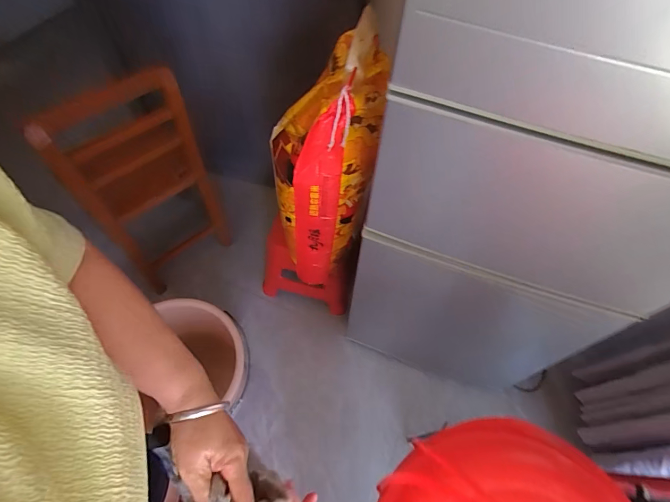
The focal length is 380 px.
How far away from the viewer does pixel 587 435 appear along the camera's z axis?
1.023 metres

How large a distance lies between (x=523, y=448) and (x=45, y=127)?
993 millimetres

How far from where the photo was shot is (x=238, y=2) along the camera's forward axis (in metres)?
1.193

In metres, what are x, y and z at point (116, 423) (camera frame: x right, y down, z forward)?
(-0.142, 0.112, 0.251)

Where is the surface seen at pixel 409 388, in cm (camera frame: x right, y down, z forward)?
(23.7, 43.1, 118.4)

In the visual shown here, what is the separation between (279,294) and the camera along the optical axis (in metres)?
1.372

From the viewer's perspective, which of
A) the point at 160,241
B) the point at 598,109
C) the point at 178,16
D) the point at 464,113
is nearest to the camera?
the point at 464,113

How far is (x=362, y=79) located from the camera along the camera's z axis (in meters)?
0.677

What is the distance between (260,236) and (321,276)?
51.7 cm

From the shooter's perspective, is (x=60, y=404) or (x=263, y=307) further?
(x=263, y=307)

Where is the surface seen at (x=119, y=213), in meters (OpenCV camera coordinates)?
(-0.612, -0.106, 1.090)

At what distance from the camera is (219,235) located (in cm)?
143.9

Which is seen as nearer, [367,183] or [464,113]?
[464,113]

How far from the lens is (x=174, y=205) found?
1.501 m

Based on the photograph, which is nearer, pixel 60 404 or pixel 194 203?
pixel 60 404

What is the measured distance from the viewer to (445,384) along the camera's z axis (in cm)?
117.4

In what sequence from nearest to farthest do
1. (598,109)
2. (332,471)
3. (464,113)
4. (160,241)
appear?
(464,113), (598,109), (332,471), (160,241)

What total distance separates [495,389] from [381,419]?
360 millimetres

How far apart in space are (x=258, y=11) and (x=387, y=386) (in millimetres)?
1263

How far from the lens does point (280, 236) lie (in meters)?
1.059

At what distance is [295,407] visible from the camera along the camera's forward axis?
1158 millimetres

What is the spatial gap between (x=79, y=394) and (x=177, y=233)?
1271mm

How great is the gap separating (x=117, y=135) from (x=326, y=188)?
0.486 meters
